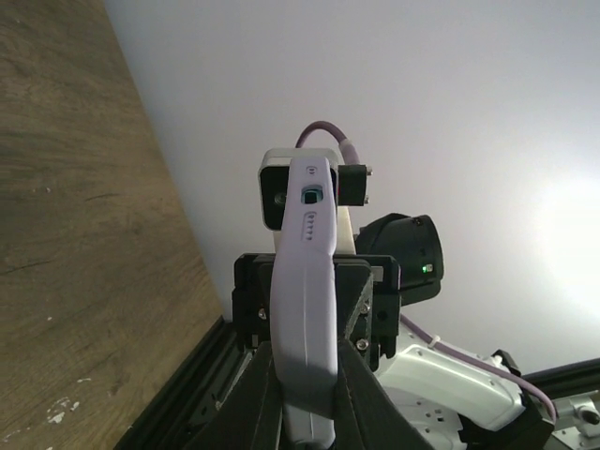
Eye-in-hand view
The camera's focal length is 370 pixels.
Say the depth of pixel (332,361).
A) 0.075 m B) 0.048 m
A)
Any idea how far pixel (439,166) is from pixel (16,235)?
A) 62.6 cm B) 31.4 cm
A)
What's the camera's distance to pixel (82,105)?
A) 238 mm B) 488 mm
B)
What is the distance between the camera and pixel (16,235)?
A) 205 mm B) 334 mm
B)
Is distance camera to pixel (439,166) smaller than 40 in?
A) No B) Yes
B)
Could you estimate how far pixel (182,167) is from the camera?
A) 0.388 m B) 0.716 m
B)
